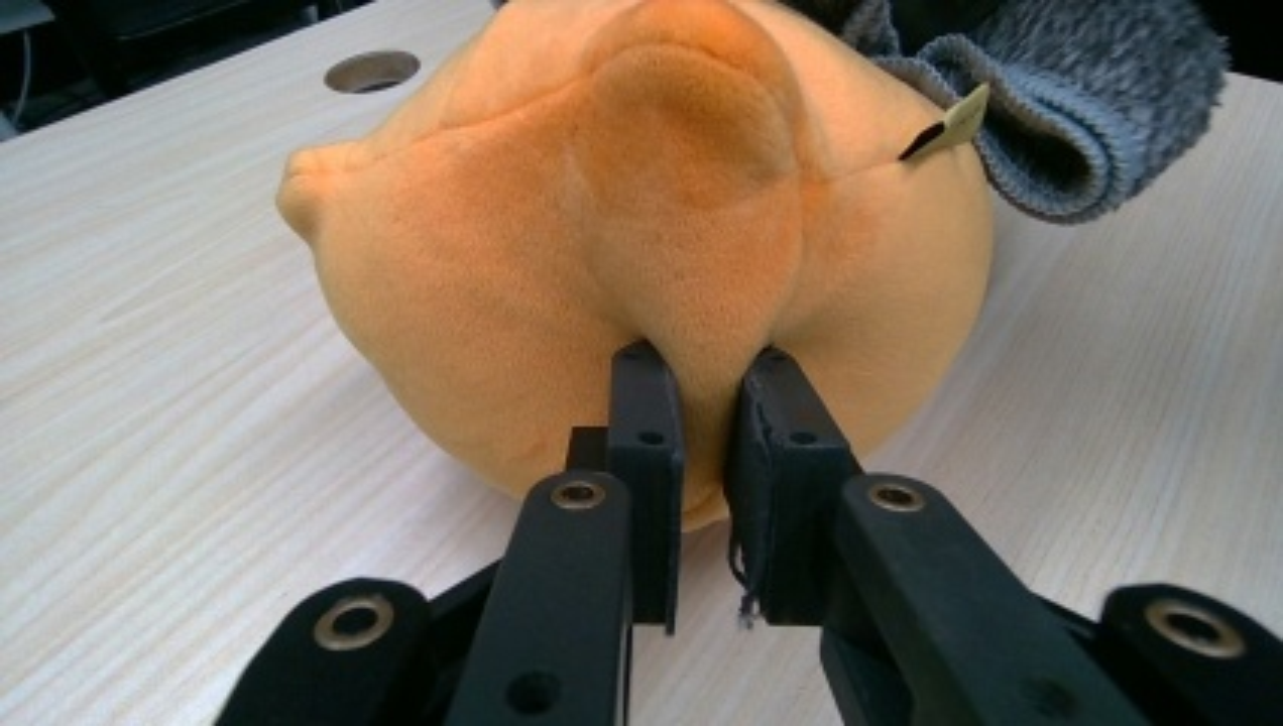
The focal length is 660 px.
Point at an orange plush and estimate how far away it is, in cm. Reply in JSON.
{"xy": [633, 179], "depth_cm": 8.2}
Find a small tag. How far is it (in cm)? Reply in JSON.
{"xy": [954, 128], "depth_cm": 9.3}
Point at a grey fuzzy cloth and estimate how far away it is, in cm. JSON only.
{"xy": [1102, 71], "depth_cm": 11.7}
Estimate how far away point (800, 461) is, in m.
0.07
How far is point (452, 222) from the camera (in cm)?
9.0
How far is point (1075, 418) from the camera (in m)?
0.19
